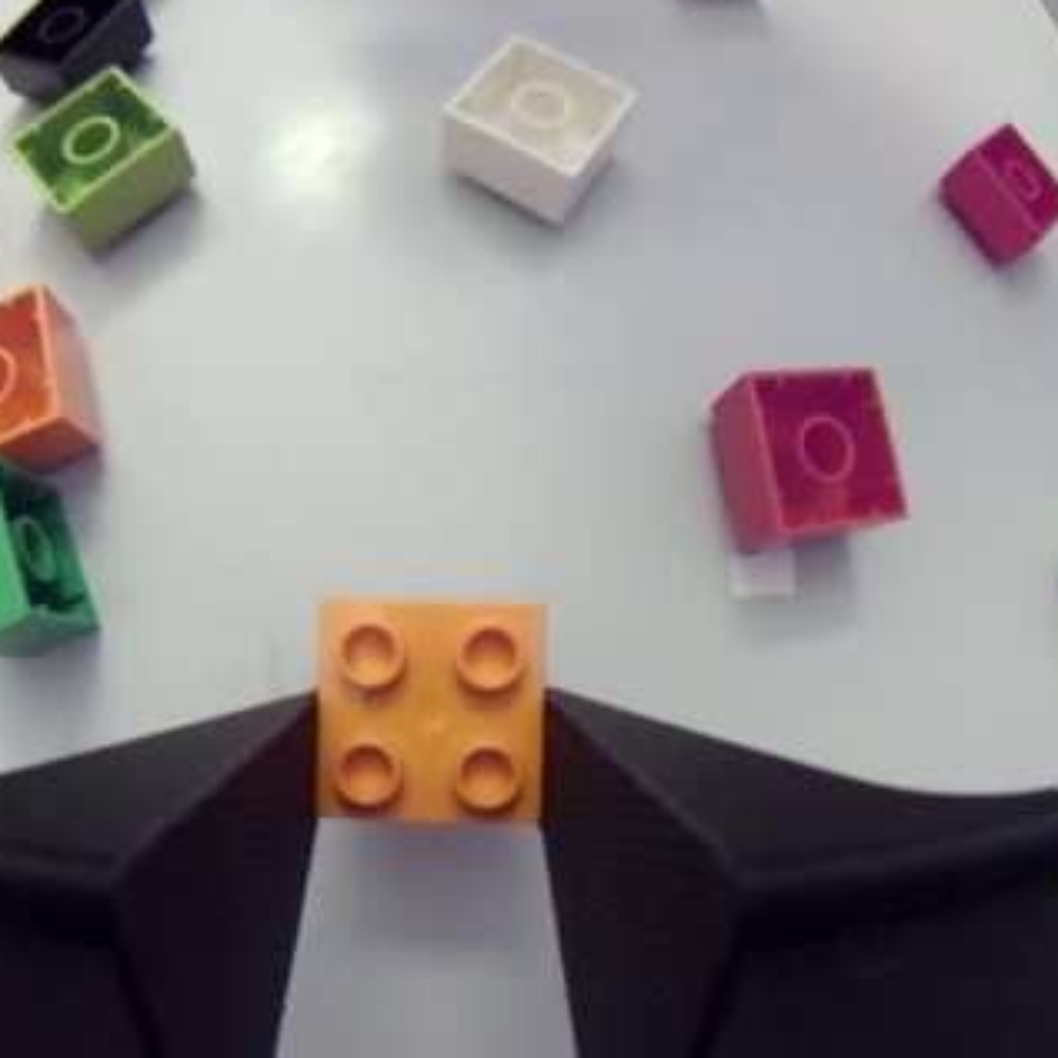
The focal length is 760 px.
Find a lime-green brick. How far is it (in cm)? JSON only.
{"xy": [105, 151], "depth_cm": 14.1}
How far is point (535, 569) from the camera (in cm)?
14.6
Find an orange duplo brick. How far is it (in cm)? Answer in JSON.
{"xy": [432, 665], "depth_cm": 10.2}
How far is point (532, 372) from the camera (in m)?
0.154
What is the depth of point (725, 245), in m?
0.162
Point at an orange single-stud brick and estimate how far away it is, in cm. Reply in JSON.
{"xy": [1, 362], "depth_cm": 13.3}
